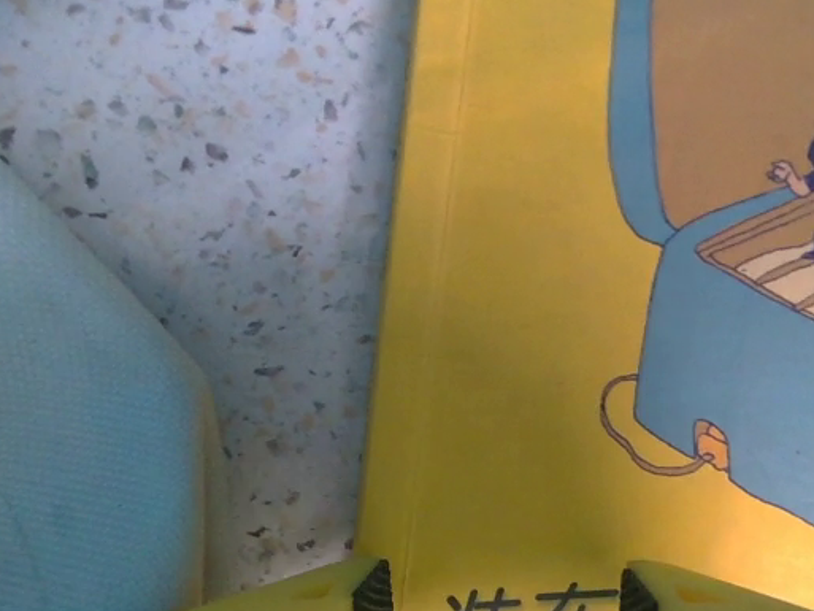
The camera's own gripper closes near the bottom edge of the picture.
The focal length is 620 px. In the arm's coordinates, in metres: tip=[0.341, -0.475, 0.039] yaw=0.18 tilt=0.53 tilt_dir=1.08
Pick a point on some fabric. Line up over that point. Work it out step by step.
Fabric: at (100, 424)
Where the gripper would land: (479, 564)
Error right in the picture ≈ -0.053 m
Error up in the picture ≈ 0.027 m
Picture right, in the arm's axes = (cos(yaw), sin(yaw)) = (cos(0.18), sin(0.18)) = (0.984, 0.179)
Picture up, in the arm's axes = (-sin(yaw), cos(yaw)) = (-0.179, 0.984)
Move = error right * picture right + error up * picture up = -0.053 * (0.984, 0.179) + 0.027 * (-0.179, 0.984) = (-0.057, 0.017) m
New position = tip + move = (0.341, -0.475) + (-0.057, 0.017) = (0.284, -0.458) m
Distance to move = sqrt((-0.057)^2 + 0.017^2) = 0.059 m
Lined up to begin with (within 0.02 m)? 0.059 >= 0.02, so no
